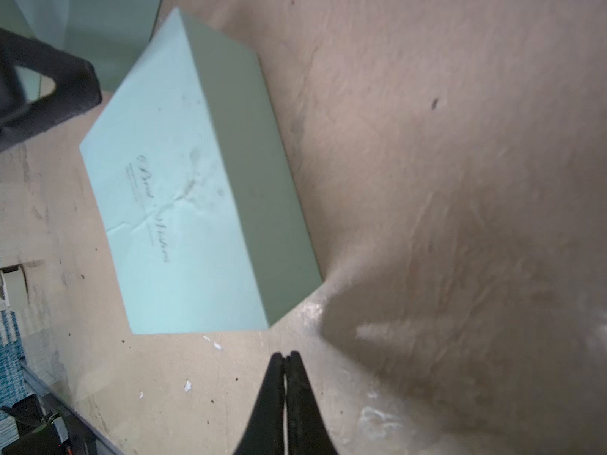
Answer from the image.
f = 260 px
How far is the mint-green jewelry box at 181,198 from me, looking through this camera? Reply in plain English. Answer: Measured from the camera, the mint-green jewelry box at 181,198 is 9.1 cm away.
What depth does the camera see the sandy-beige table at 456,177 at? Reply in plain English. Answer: From where the picture was taken, the sandy-beige table at 456,177 is about 7.7 cm away.
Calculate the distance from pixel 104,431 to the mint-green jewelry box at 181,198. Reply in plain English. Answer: Pixel 104,431 and the mint-green jewelry box at 181,198 are 34.3 cm apart.
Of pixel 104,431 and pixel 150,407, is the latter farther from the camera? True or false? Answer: false
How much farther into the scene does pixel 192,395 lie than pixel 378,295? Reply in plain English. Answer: The depth gap between pixel 378,295 and the farther pixel 192,395 is 7.4 cm.
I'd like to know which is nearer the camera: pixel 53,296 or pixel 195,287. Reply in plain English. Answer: Between pixel 195,287 and pixel 53,296, the nearer to the camera turns out to be pixel 195,287.
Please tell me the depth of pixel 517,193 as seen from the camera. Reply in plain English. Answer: From the look of it, pixel 517,193 is 7.1 cm from the camera.
